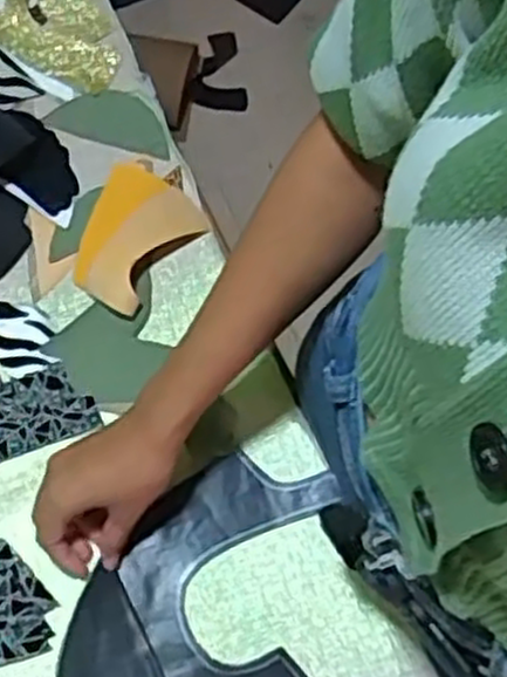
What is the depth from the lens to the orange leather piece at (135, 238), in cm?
72.4
